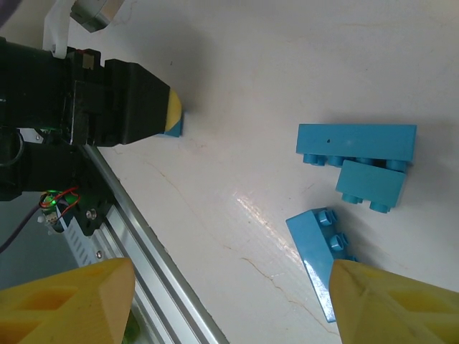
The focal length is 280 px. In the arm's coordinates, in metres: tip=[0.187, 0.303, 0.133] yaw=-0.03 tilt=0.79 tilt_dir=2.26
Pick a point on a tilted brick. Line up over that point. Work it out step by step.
Tilted brick: pixel (323, 251)
Going straight down, the gripper lands at: (315, 241)
Gap right in the image: about 0.004 m
Gap up in the image: about -0.006 m
Image right, in the arm's axes = (cos(yaw), sin(yaw)) = (cos(-0.03), sin(-0.03)) = (1.000, -0.030)
Image up, in the arm's axes = (-sin(yaw), cos(yaw)) = (0.030, 1.000)
Move = gap right * image right + gap up * image up = 0.004 * (1.000, -0.030) + (-0.006) * (0.030, 1.000) = (0.004, -0.006) m
New position = tip + move = (0.187, 0.303) + (0.004, -0.006) = (0.191, 0.297) m
Distance to move = sqrt(0.004^2 + (-0.006)^2) = 0.007 m
Already lined up (within 0.02 m)? 0.007 < 0.02, so yes
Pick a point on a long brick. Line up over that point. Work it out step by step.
Long brick: pixel (356, 140)
Going straight down, the gripper lands at: (315, 241)
Gap right in the image: about 0.025 m
Gap up in the image: about 0.059 m
Image right, in the arm's axes = (cos(yaw), sin(yaw)) = (cos(-0.03), sin(-0.03)) = (1.000, -0.030)
Image up, in the arm's axes = (-sin(yaw), cos(yaw)) = (0.030, 1.000)
Move = gap right * image right + gap up * image up = 0.025 * (1.000, -0.030) + 0.059 * (0.030, 1.000) = (0.027, 0.058) m
New position = tip + move = (0.187, 0.303) + (0.027, 0.058) = (0.214, 0.361) m
Distance to move = sqrt(0.027^2 + 0.058^2) = 0.064 m
Already lined up (within 0.02 m)? 0.064 >= 0.02, so no
